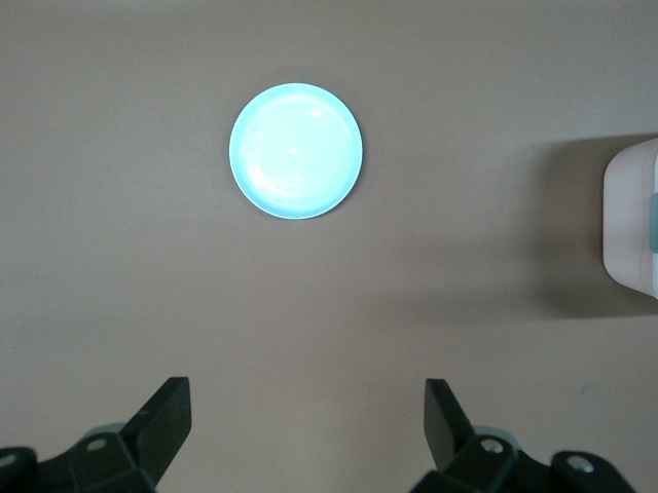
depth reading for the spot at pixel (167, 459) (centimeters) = 13
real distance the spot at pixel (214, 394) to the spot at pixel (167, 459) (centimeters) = 52
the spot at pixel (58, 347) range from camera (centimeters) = 61
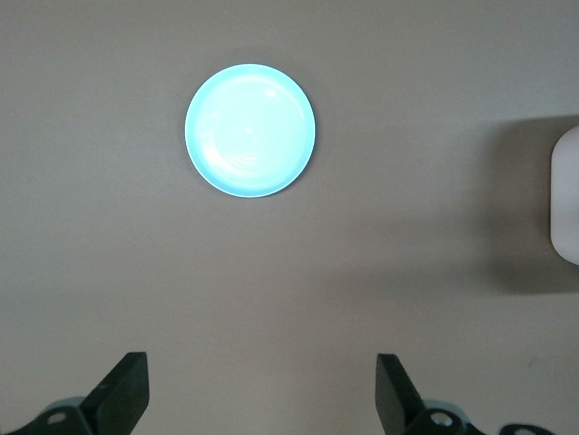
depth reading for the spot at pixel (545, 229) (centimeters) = 57
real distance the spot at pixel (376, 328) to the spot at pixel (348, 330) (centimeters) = 4
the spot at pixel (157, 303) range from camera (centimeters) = 59
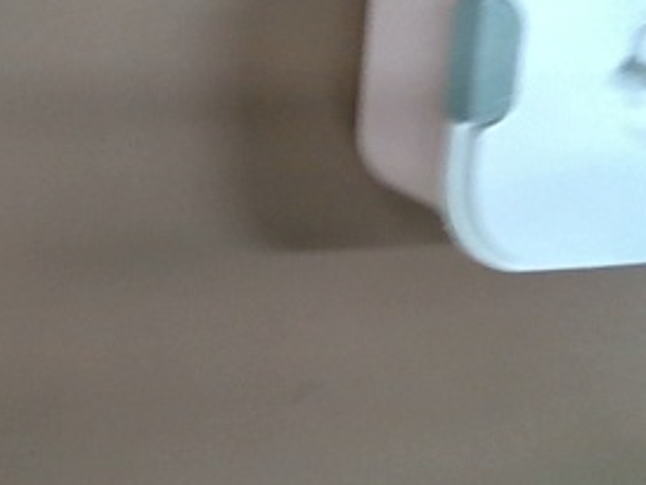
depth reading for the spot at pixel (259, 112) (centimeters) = 61
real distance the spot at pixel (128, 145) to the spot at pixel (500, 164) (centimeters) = 22
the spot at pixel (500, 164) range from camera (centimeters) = 52
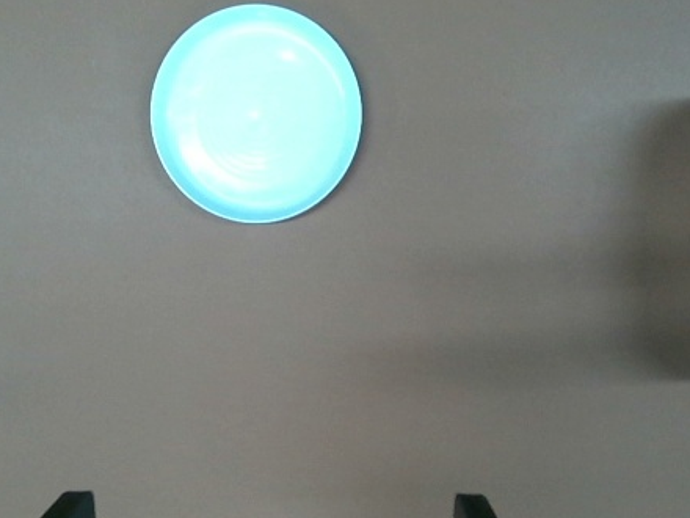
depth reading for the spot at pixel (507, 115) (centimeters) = 56
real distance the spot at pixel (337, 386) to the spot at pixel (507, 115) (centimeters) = 29
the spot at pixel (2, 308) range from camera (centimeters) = 56
